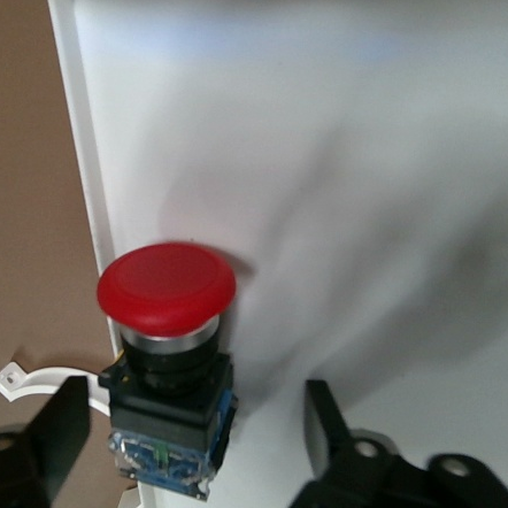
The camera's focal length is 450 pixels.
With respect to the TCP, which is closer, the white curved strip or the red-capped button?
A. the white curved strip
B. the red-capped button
B
